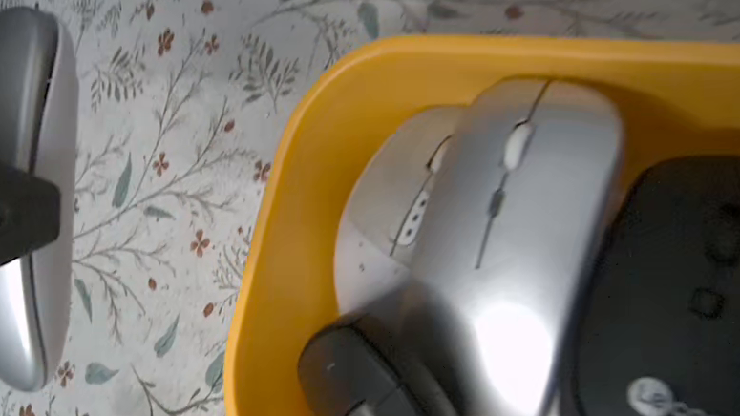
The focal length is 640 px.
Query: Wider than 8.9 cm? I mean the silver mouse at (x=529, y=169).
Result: no
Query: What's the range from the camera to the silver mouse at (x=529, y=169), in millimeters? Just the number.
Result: 200
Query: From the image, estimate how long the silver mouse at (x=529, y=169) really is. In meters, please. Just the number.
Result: 0.100
